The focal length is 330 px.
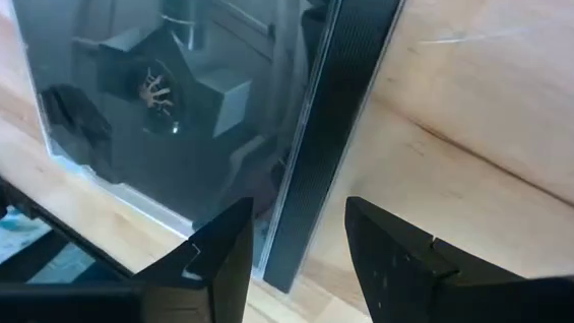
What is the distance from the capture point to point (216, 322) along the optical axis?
0.062 meters

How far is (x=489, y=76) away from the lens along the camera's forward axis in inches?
3.20

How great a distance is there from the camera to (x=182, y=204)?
0.153 metres

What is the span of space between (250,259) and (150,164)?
0.078 meters

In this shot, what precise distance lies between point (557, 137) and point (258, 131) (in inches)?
3.25

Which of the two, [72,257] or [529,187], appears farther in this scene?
[72,257]

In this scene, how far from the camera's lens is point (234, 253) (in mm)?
74

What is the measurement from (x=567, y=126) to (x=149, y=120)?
13.7 centimetres

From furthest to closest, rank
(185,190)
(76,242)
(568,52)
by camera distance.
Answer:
(76,242), (185,190), (568,52)

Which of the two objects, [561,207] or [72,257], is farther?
[72,257]

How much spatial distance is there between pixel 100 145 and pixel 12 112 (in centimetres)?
8.1

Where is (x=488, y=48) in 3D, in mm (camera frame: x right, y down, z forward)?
(47, -27, 79)

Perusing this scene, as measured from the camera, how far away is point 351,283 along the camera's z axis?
0.444ft

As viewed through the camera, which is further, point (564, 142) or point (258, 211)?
point (258, 211)

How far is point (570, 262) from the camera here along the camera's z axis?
0.309 feet

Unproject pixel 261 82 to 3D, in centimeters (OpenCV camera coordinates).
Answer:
(-0.8, -2.5, 10.5)

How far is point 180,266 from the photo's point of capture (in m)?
0.062

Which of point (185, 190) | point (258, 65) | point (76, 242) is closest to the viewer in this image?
point (258, 65)

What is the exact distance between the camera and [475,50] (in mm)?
80

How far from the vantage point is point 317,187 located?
0.116m

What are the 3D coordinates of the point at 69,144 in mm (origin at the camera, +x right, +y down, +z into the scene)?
(-116, -9, 172)

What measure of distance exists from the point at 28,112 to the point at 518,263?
240mm
